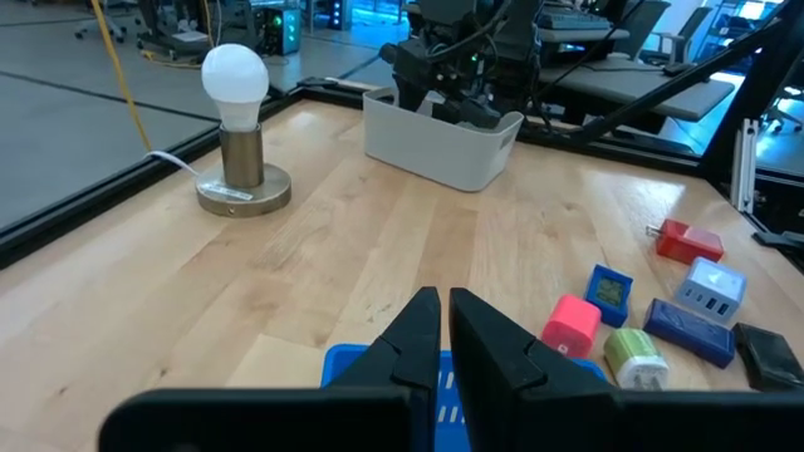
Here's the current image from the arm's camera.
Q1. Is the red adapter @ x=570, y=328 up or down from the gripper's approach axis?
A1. down

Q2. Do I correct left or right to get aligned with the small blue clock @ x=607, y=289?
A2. right

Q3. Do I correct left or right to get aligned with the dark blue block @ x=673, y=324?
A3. right

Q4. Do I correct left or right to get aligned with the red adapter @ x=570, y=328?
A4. right

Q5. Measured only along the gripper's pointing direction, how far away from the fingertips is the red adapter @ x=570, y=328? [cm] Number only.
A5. 15

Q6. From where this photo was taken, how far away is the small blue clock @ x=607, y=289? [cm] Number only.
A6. 37

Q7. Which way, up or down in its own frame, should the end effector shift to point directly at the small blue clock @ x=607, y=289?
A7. down

